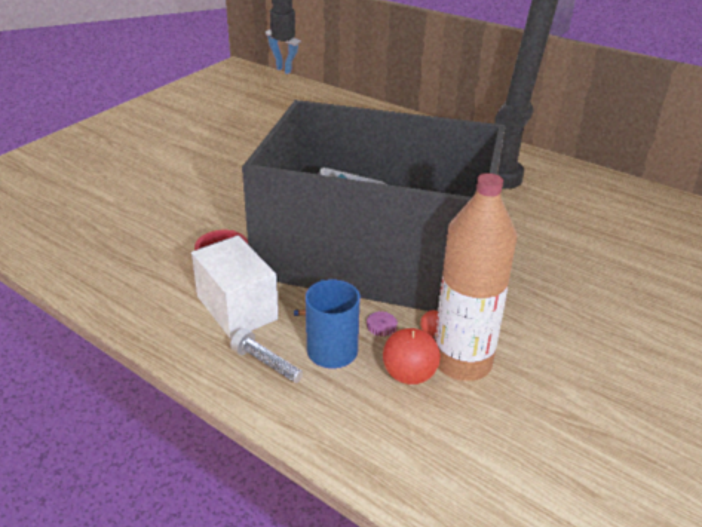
the gear @ x=382, y=324 z distance from camera - 1109 mm
the mug @ x=333, y=330 distance to camera - 999 mm
the bolt @ x=263, y=354 z distance from camera - 1029 mm
more distant: the spot at x=397, y=217 or the spot at x=120, y=389 - the spot at x=120, y=389
depth reading for the spot at x=275, y=242 - 1151 mm
the box @ x=235, y=285 depth from viewpoint - 1046 mm
nearer the camera, the spot at x=229, y=449 or the spot at x=380, y=168 - the spot at x=380, y=168
real distance the spot at x=275, y=242 to the box @ x=235, y=285 - 134 mm
